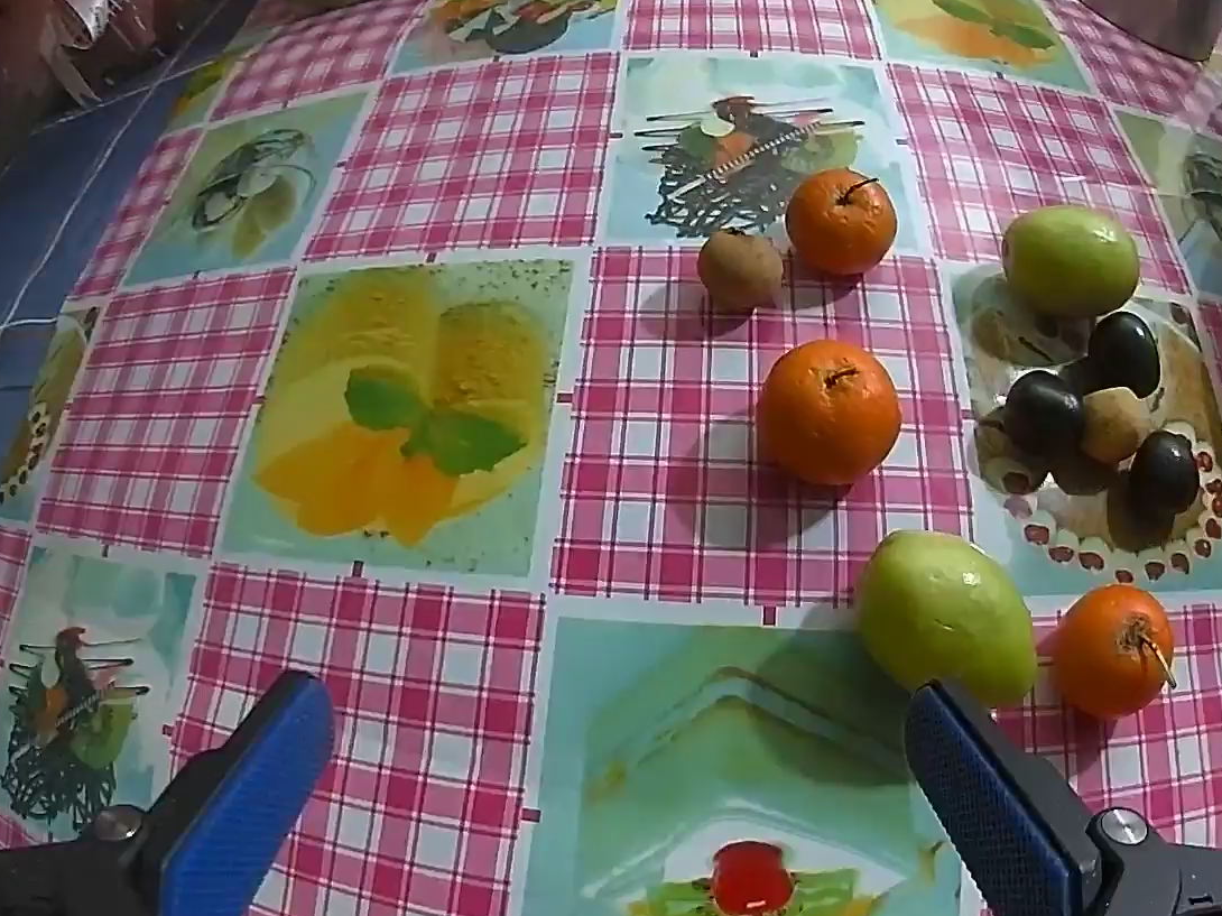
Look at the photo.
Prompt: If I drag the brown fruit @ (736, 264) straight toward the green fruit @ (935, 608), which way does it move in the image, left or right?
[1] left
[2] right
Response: 2

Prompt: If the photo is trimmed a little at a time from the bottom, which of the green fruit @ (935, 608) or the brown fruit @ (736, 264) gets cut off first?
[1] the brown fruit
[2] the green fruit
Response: 2

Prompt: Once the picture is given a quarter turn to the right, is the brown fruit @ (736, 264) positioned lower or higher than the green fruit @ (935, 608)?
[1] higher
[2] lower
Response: 1

